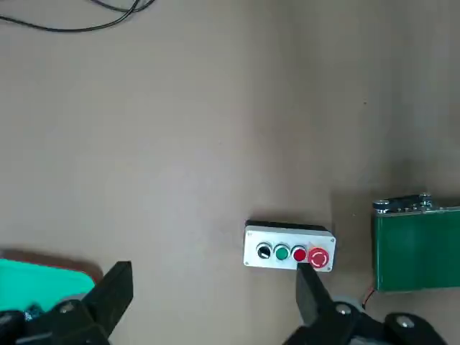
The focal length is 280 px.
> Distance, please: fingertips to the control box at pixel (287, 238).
15.5 in
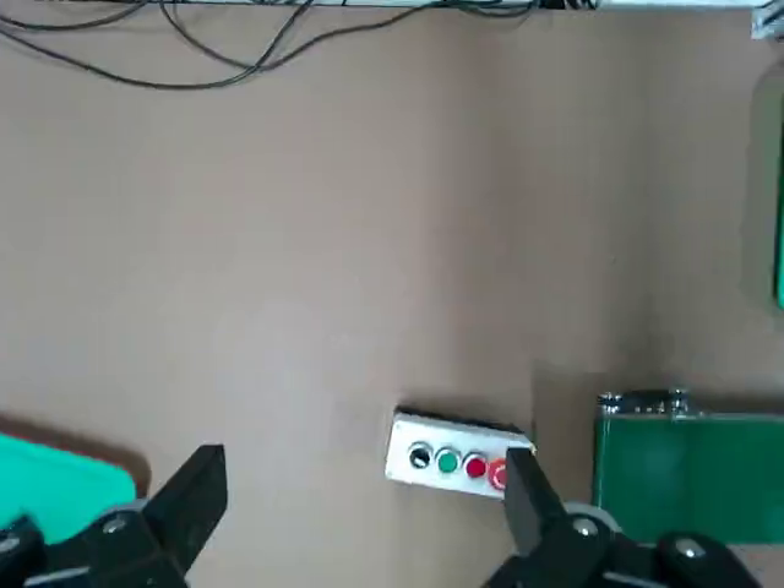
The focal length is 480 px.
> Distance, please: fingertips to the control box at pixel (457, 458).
16.8 in
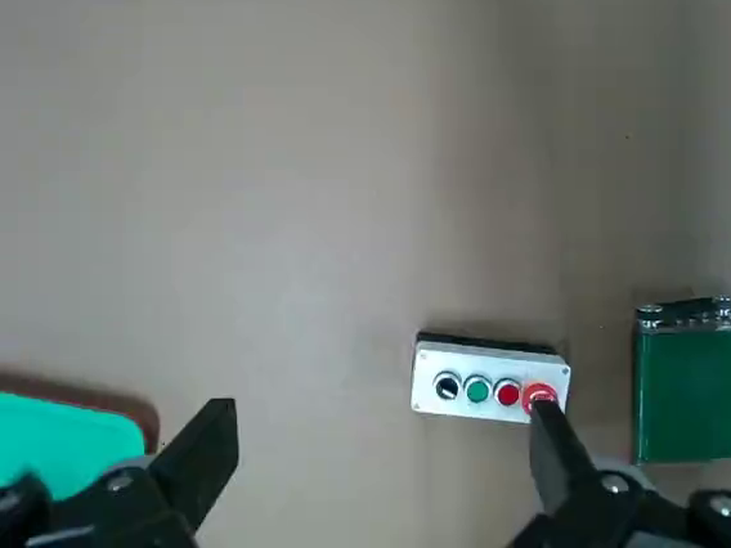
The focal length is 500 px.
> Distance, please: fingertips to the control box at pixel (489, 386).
15.9 in
